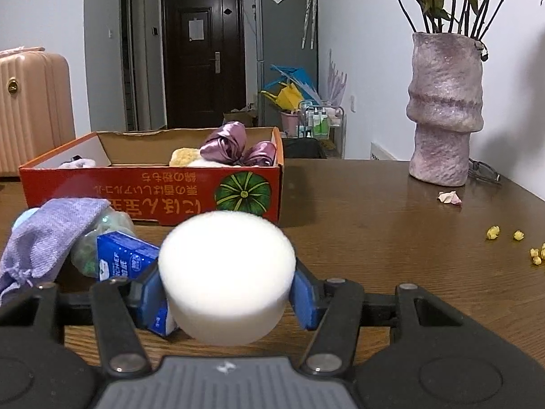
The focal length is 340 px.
the white foam puck at (225, 277) width across (centimetres): 4.7
farther object (the open box at (155, 192) | the white foam puck at (225, 277)): open box
3D distance between the open box at (155, 192) and the white foam puck at (225, 277) (centimetres): 25.6
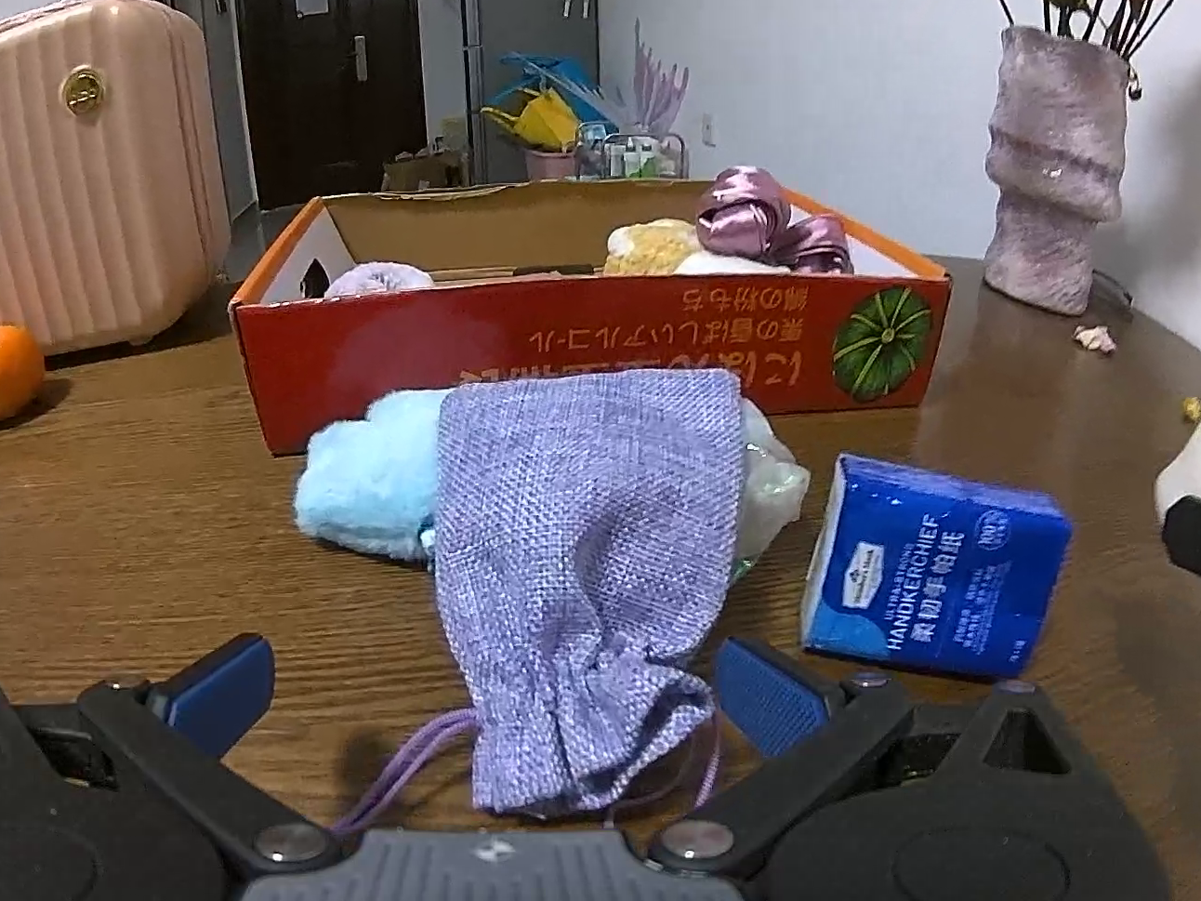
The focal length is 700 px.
the lilac drawstring pouch at (586, 554) width across (centimetres): 7.4
farther object (the pink ribbed case at (28, 173) | the blue handkerchief tissue pack at (934, 582)): pink ribbed case
3D distance between the pink ribbed case at (28, 173) and the mauve satin scrunchie at (767, 224) (centimetres): 44.0
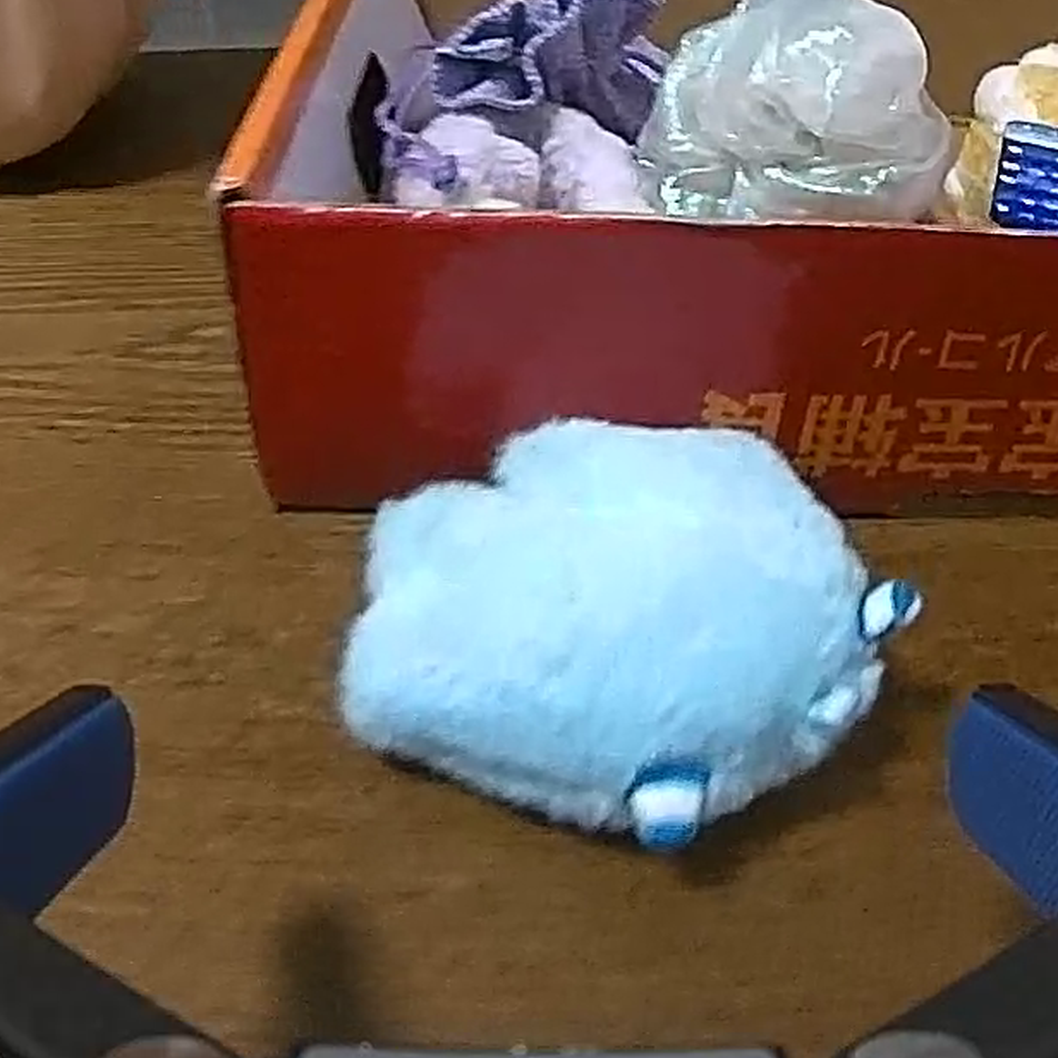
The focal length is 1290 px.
the blue plush toy at (610, 626) width across (centimetres): 8.6
farther object (the red box at (916, 342) | the blue plush toy at (610, 626)): red box
3D distance between the red box at (916, 342) and the blue plush toy at (610, 626) (centimetres): 8.7
